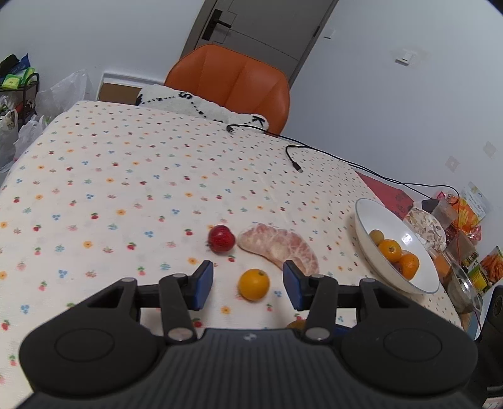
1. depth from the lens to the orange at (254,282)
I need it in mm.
173 mm or so.
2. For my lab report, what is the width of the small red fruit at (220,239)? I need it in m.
0.023 m wide.
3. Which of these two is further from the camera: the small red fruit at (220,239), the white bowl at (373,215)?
The more distant is the white bowl.
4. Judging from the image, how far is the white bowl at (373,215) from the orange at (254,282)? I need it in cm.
I get 30.1 cm.
